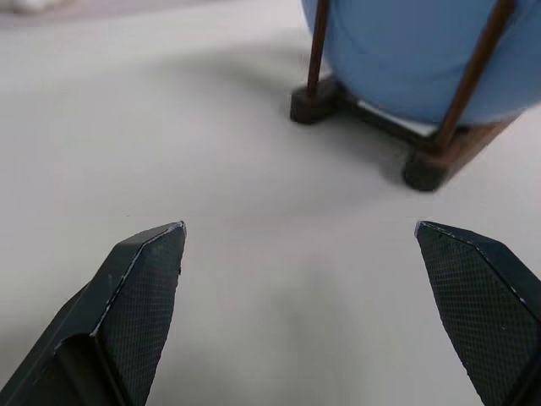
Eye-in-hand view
(1) Which is at less depth: pixel (355, 345) or pixel (491, 159)?
Solution: pixel (355, 345)
(2) Looking at this photo, is pixel (215, 351) or pixel (387, 156) farther from where the picture was taken?
Solution: pixel (387, 156)
(3) Which is the more distant of pixel (263, 360) and pixel (301, 277)?
Solution: pixel (301, 277)
